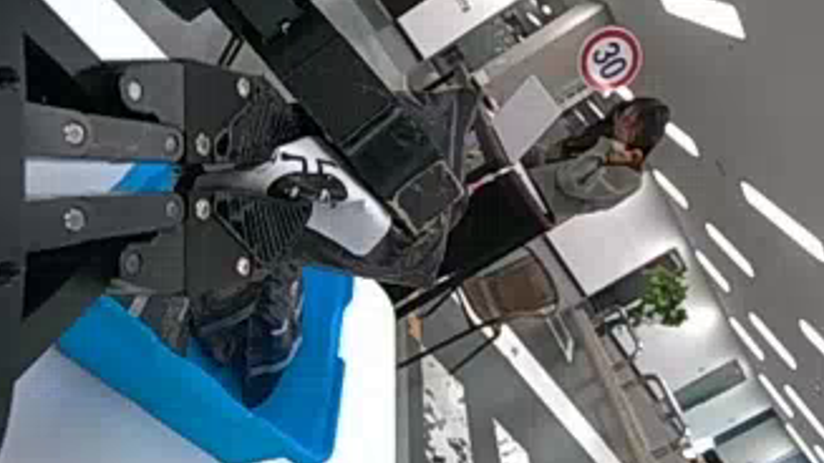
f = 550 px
Query: The round sign near (613,56) width? In meters, please.
Result: Something like 0.40 m.
